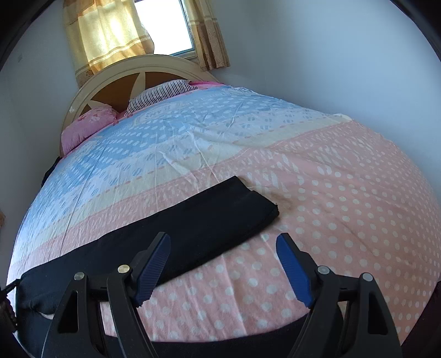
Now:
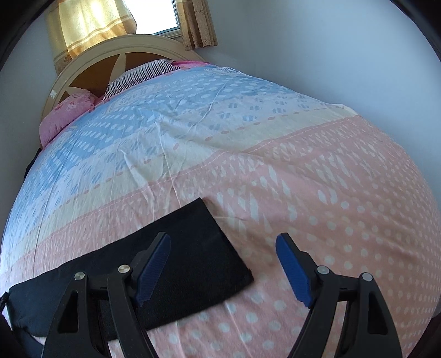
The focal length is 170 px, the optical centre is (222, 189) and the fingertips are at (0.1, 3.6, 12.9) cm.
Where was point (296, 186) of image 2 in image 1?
[302, 165]
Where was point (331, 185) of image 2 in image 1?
[327, 164]
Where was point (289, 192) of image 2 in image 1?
[297, 169]
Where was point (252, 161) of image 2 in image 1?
[271, 153]
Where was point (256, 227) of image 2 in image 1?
[277, 189]
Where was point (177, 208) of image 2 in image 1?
[217, 183]
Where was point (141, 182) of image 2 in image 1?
[183, 171]
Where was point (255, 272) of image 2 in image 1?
[279, 213]
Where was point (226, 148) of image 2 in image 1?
[250, 146]
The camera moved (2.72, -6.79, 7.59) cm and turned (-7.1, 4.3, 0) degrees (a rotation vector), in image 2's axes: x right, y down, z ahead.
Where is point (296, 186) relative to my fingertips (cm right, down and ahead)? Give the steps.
In image 1: (302, 165)
Lens distortion: small
Without the rotation = (302, 165) rotated by (7.1, -4.3, 0) degrees = (289, 144)
Parallax in y = 144 − 186 = -42 px
Pixels from centre = 144 − 189 = -45 px
Depth = (focal length × move down − pixels from centre × move ahead) ÷ parallax = (170 × (-6.79) − (-45) × 7.59) ÷ (-42) = (-1154.3 − (-341.55)) ÷ (-42) = -812.75 ÷ (-42) = 19.4 cm
Right of the camera ≈ 9.1 cm
Down from the camera ≈ -0.4 cm
Offset = (right, down, depth) − fingertips = (9.1, -0.4, 19.4) − (0.1, 3.6, 12.9) = (9.0, -4.0, 6.5) cm
Between the fingers? no
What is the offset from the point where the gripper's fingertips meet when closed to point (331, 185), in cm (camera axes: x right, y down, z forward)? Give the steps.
In image 1: (327, 164)
Lens distortion: too large to triangulate
Depth ≈ 17.5 cm
Right of the camera ≈ 13.3 cm
Down from the camera ≈ -0.5 cm
Offset = (right, down, depth) − fingertips = (13.3, -0.5, 17.5) − (0.1, 3.6, 12.9) = (13.2, -4.1, 4.6) cm
Between the fingers? no
